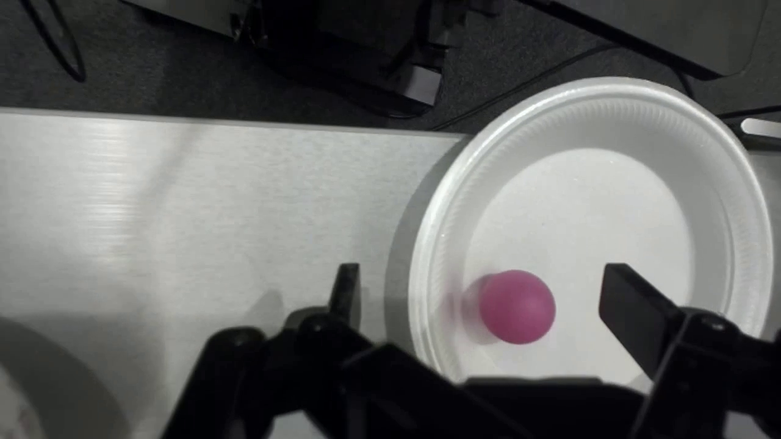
Is the pink ball small enough across to fit a 20 mm opening? No
